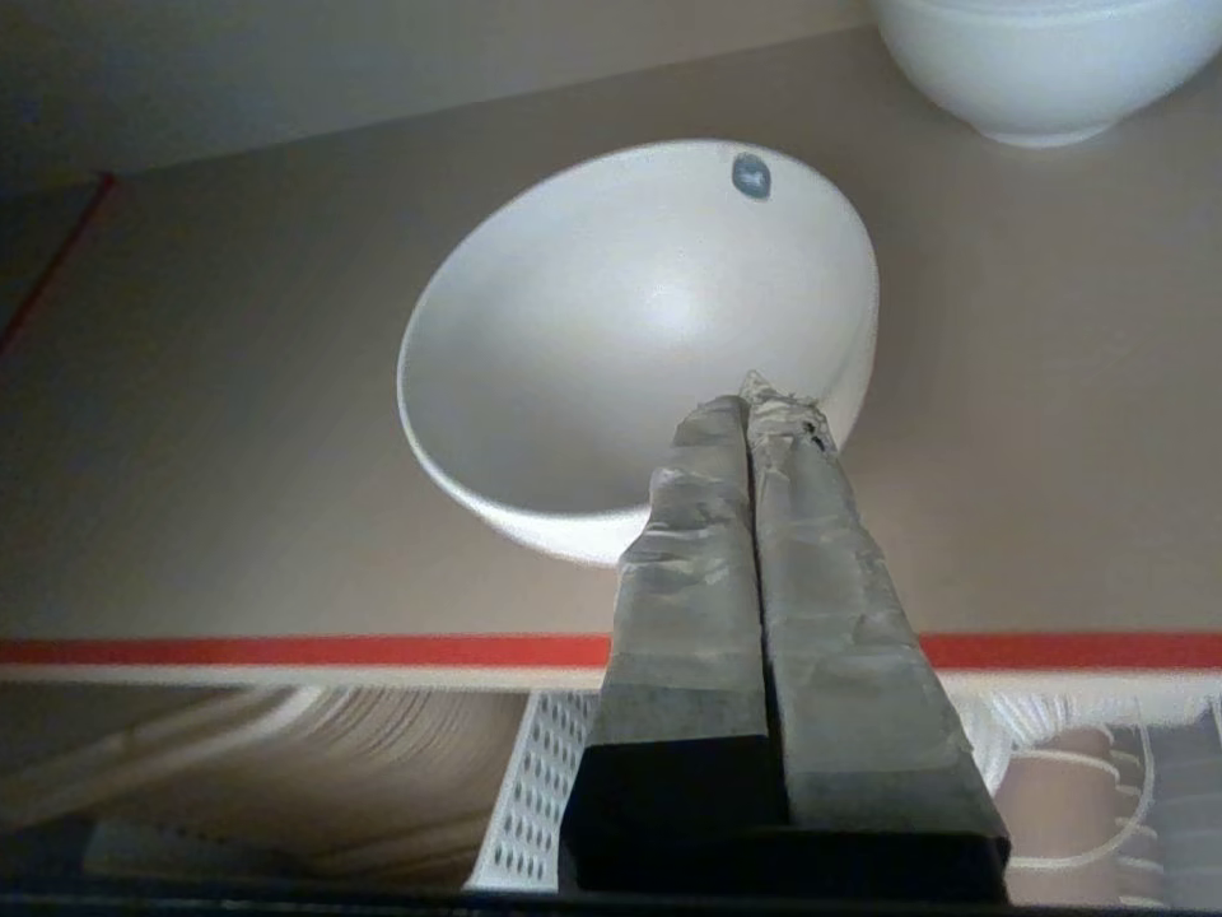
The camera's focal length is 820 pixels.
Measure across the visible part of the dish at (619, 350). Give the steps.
Physical size ≈ 12.0 cm
Edges: (417, 457), (862, 223)
Apparent size = √((862 − 417)² + (457 − 223)²) = 503 px
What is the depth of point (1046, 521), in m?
0.20
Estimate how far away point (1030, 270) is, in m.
0.25
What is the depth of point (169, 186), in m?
0.42
